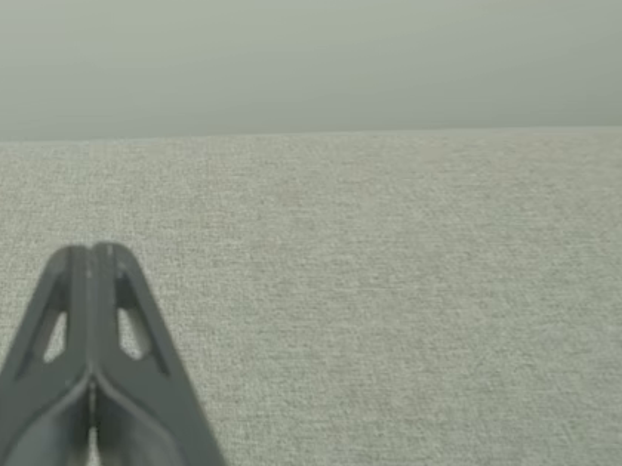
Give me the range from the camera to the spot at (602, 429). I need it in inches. 11.4 inches
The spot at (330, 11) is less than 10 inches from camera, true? No
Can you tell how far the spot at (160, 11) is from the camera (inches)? 22.9 inches
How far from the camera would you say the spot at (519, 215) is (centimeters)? 38.8 centimeters
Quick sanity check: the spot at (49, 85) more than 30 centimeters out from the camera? Yes
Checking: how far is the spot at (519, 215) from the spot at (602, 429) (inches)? 4.9 inches
